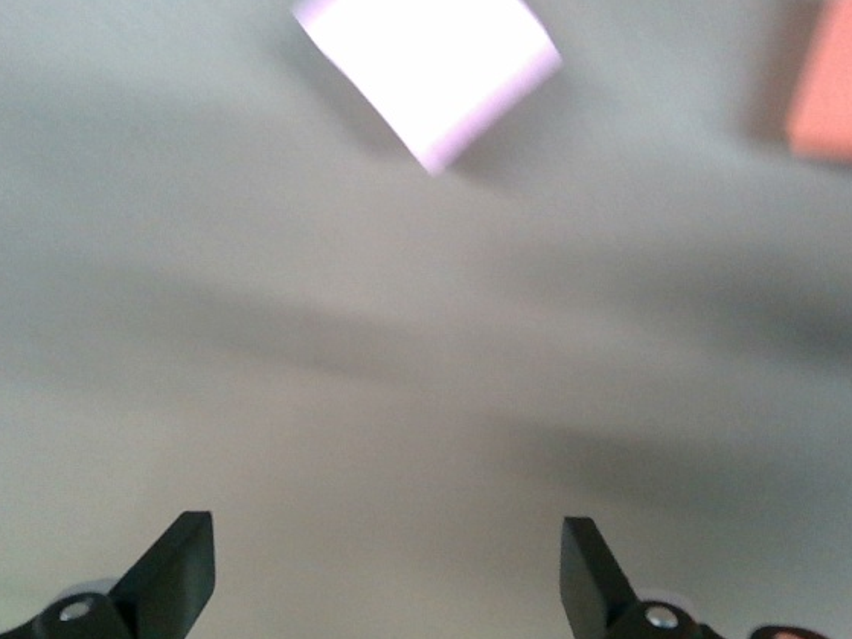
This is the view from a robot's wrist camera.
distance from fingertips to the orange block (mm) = 223
